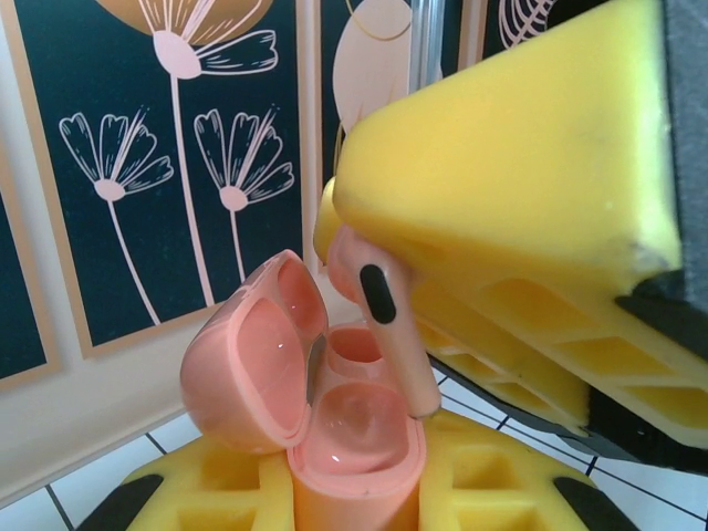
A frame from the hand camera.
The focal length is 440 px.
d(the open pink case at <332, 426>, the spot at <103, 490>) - 0.473 m
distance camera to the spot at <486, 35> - 0.689 m
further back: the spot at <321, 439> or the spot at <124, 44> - the spot at <124, 44>
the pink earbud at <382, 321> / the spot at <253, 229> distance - 0.556 m
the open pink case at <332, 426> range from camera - 0.073 m
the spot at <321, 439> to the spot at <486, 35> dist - 0.766 m
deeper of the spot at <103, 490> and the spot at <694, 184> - the spot at <103, 490>
